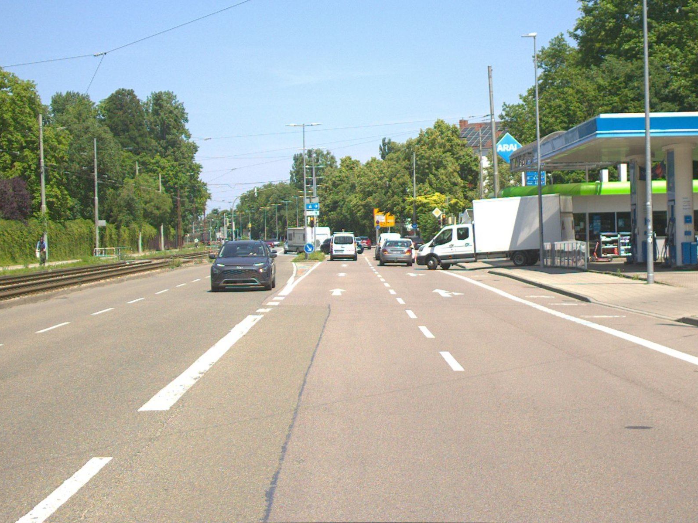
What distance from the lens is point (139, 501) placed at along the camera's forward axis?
8429 mm

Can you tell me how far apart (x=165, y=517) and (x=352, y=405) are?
539cm

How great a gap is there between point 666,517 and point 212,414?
534cm

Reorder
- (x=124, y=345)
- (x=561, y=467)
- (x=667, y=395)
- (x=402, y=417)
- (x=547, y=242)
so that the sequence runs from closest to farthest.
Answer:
1. (x=561, y=467)
2. (x=402, y=417)
3. (x=667, y=395)
4. (x=124, y=345)
5. (x=547, y=242)

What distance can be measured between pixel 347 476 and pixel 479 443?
198cm

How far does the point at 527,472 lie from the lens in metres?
9.62

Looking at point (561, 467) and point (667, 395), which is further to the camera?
point (667, 395)

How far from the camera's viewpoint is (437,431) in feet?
37.8

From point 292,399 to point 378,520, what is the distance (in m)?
5.99

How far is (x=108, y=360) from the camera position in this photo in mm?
18455

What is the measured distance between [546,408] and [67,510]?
596 centimetres

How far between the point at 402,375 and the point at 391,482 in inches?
281

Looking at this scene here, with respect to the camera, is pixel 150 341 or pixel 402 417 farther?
pixel 150 341

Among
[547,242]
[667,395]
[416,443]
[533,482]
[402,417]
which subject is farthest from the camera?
[547,242]

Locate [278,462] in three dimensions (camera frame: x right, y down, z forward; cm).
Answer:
(-47, 133, 997)

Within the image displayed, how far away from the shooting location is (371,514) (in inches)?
316

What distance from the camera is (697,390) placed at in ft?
48.6

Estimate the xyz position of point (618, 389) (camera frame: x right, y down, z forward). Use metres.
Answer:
(2.67, 1.26, 14.79)

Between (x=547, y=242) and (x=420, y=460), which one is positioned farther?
(x=547, y=242)

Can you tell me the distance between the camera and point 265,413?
1275 centimetres

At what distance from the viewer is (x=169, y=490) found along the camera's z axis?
882cm

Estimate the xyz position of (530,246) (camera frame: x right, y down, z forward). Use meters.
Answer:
(8.78, -0.74, 72.08)

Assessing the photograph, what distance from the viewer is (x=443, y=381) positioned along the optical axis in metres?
15.6
